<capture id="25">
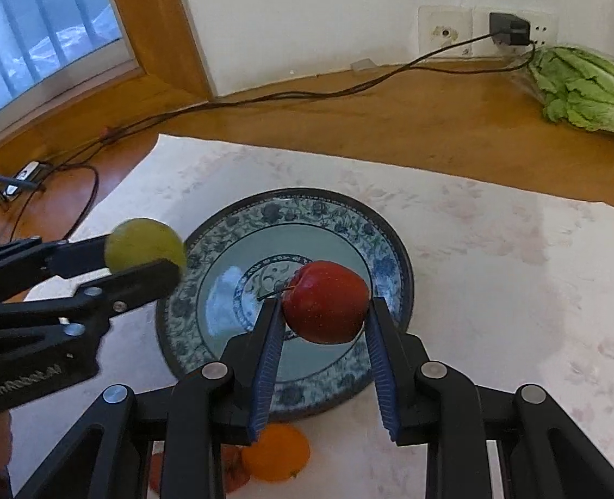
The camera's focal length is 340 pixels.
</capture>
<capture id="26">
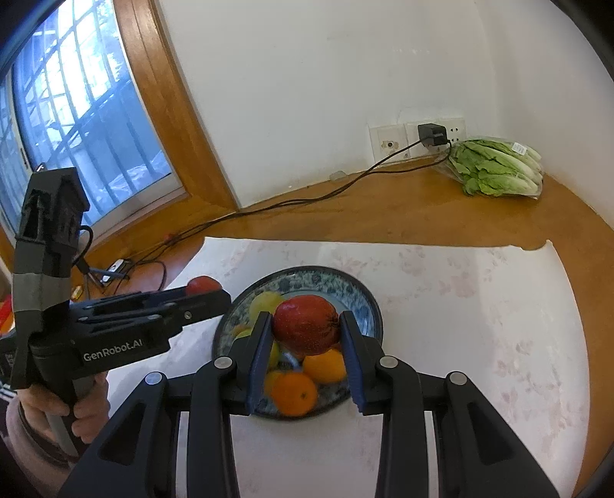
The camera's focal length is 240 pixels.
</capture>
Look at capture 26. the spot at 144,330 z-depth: 9.0 centimeters
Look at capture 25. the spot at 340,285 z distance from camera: 10.8 centimeters
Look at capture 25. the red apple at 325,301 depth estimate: 10.7 centimeters
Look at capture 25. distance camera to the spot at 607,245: 19.0 centimeters
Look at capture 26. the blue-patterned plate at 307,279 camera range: 27.6 centimeters
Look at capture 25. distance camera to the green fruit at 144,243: 15.3 centimeters
